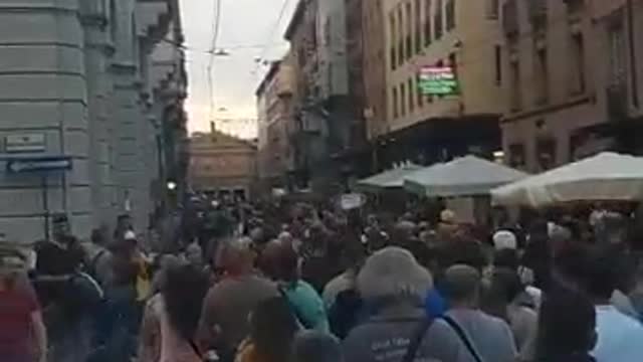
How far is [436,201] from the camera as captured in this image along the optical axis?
30328 mm

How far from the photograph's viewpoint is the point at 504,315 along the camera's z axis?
9008 mm

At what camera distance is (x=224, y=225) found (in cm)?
2417

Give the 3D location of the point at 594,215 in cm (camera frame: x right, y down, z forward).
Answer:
(324, 41, 1872)

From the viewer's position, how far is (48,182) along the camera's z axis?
21.3 meters

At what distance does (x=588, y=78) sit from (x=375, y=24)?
134 feet

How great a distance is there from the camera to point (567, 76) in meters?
38.5

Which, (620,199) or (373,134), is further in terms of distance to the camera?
(373,134)

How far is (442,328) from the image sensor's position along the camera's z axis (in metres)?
6.66

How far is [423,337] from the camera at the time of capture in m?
6.56

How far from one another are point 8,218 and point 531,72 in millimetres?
23293

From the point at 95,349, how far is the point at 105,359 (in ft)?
1.66

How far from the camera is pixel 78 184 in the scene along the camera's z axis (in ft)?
71.6

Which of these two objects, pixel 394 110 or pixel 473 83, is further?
pixel 394 110

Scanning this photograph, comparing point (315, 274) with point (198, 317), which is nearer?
point (198, 317)

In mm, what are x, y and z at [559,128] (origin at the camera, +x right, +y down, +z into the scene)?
(5944, -1319, 39375)

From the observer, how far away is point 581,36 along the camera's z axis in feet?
123

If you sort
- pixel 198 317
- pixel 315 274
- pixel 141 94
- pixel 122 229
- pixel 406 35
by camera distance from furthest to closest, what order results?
1. pixel 406 35
2. pixel 141 94
3. pixel 122 229
4. pixel 315 274
5. pixel 198 317

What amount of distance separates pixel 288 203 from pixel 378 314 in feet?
156

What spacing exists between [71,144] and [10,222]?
1369mm

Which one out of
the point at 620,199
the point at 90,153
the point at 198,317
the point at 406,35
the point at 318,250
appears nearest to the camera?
the point at 198,317

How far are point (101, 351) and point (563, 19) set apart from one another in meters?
28.9

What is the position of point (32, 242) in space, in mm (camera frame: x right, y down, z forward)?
(-3808, 815, 20750)
